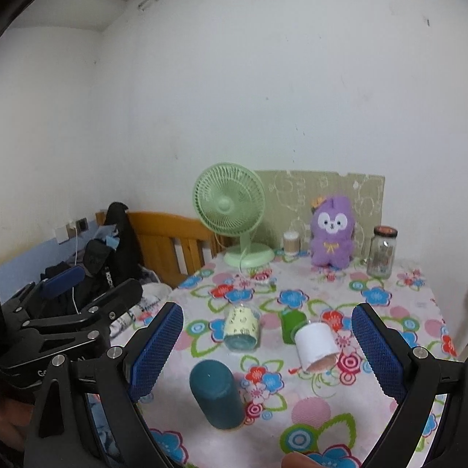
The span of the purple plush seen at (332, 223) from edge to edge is 0.125 m.
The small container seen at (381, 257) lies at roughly 0.576 m from the camera.
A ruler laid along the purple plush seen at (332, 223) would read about 0.215 m.
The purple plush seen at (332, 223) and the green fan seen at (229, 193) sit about 0.315 m from each other.
